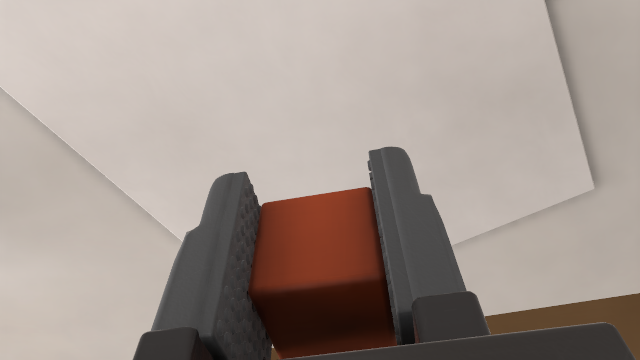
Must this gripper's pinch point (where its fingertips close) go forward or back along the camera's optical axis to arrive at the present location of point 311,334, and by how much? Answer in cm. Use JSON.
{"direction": "back", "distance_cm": 1.8}

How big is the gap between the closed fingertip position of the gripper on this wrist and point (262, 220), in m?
0.02

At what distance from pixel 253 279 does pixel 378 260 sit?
0.102ft

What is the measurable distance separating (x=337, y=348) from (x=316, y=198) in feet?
0.14

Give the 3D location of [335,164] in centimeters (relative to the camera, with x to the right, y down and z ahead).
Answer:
(1.0, -1.0, 26.3)

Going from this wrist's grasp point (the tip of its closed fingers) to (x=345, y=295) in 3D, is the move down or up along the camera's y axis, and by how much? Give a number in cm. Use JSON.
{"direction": "down", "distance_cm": 1.9}

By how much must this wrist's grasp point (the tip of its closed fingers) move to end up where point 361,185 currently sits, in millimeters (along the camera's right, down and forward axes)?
(27, -5, 142)

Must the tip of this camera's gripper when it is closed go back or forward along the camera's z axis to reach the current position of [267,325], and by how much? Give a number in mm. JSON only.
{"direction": "back", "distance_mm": 21}

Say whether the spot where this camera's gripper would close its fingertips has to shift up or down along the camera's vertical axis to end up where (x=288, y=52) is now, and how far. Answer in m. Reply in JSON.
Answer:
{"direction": "up", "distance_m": 0.074}

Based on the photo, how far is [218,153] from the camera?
256mm

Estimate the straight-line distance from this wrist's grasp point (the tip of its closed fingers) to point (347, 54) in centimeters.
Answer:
11.6

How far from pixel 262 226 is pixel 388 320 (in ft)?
0.14

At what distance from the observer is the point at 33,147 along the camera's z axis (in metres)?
0.26

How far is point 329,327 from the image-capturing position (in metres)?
0.11

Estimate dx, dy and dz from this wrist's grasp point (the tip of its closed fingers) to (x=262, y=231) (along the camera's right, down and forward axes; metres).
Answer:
(-0.016, 0.005, -0.013)

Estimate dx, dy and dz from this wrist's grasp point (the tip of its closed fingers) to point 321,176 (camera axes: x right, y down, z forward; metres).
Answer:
(0.001, -0.011, 0.137)

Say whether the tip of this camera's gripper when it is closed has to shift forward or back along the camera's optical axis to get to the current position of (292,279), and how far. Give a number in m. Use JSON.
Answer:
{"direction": "back", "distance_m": 0.029}

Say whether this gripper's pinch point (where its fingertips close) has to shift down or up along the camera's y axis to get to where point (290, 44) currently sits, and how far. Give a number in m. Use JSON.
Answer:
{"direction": "up", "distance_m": 0.077}

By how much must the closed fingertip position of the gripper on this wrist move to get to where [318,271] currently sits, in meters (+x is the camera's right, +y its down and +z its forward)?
(0.000, 0.013, -0.028)

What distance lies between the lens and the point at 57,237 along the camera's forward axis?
30.8 centimetres
